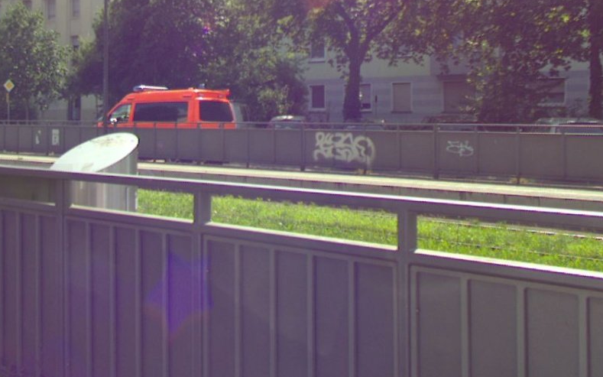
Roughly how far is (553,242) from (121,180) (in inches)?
354

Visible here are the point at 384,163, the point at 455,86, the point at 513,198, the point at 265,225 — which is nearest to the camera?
the point at 265,225

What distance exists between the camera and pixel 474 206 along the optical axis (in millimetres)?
11425

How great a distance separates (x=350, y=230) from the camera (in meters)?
9.52

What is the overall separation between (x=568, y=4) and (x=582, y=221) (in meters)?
13.8

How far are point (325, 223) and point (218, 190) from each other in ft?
13.6

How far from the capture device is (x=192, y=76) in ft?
107

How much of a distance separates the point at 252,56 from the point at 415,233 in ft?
74.6

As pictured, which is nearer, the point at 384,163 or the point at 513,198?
the point at 513,198

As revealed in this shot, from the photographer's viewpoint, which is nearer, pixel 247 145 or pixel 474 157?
pixel 474 157

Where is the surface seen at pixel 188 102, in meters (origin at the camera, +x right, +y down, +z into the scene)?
(-3.02, -2.19, 20.10)

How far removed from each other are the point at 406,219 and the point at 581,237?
6.88 feet

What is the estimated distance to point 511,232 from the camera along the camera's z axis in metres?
9.82

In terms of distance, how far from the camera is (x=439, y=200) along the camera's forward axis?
11710 millimetres

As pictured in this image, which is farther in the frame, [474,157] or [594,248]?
[474,157]

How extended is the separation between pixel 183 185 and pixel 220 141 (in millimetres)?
2785

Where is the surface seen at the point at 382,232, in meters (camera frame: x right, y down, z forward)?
(0.95, 0.51, 9.83)

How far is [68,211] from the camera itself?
11.1 metres

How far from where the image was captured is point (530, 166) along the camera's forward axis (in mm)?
13495

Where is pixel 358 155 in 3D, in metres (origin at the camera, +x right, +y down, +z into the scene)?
(1.05, -0.64, 15.22)

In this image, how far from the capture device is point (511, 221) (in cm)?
1078

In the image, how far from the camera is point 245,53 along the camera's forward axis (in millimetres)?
34572

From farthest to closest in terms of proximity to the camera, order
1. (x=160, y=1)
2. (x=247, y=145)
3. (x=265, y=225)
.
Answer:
1. (x=160, y=1)
2. (x=247, y=145)
3. (x=265, y=225)
